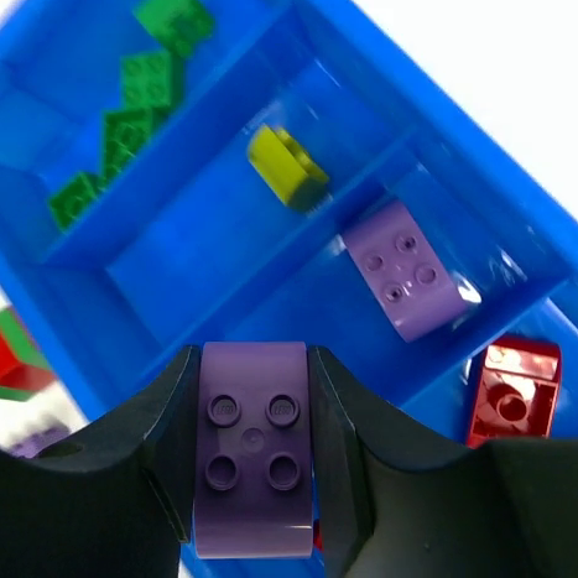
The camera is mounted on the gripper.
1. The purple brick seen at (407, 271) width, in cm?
3.1 centimeters
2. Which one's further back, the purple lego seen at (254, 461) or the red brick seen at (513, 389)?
The red brick
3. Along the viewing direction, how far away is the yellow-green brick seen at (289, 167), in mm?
222 millimeters
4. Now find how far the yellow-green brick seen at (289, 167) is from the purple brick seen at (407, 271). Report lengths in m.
0.071 meters
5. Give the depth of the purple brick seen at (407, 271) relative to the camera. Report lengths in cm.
21.3 centimeters
